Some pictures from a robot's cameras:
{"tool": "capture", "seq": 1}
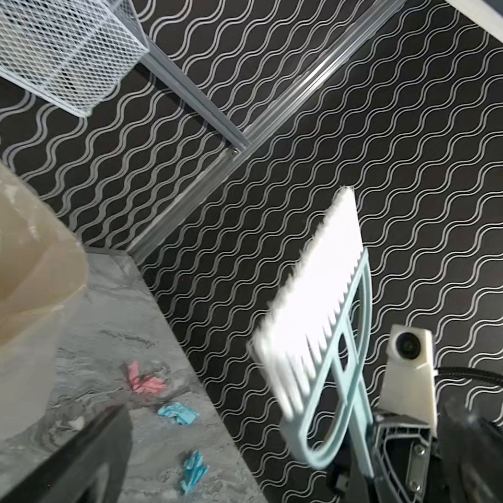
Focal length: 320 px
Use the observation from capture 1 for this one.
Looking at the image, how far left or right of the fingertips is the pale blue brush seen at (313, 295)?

right: 0.012 m

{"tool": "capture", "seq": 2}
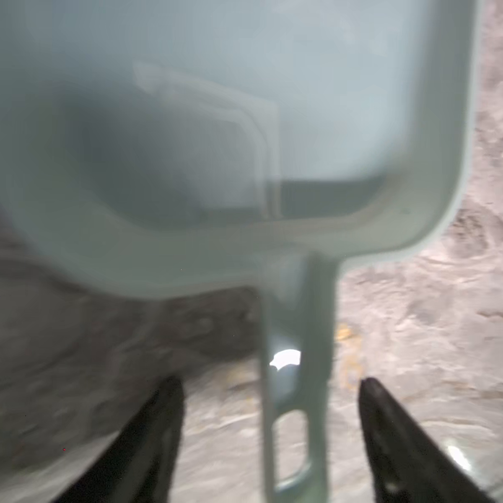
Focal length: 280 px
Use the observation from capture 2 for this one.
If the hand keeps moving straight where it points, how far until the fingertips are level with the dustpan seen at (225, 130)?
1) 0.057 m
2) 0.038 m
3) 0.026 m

3)

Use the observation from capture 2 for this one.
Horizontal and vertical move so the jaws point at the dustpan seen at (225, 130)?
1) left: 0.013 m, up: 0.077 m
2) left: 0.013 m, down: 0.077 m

1)

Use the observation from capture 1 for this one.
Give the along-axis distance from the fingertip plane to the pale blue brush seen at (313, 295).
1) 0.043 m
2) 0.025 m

1)

